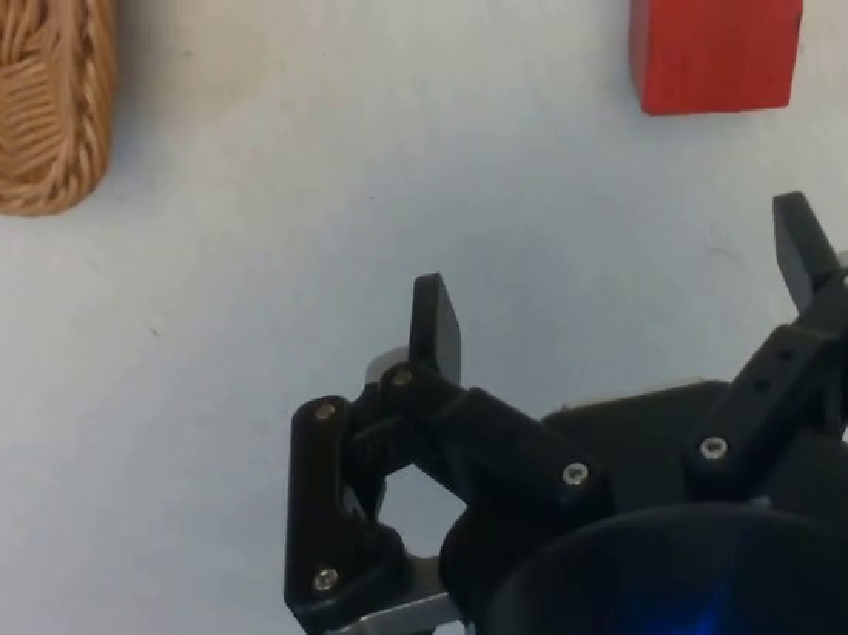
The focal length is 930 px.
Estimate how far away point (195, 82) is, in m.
0.361
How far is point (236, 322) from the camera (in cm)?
43.3
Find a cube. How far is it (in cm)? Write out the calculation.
Position in the image: (716, 54)
Endpoints: (629, 57), (796, 57)
Size in pixels = 796 − 629 = 167 px
Real size ≈ 5.7 cm
Distance from the camera = focal length × real size / size in pixels = 930 × 5.7 / 167 = 31.7 cm
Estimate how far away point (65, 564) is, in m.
0.540
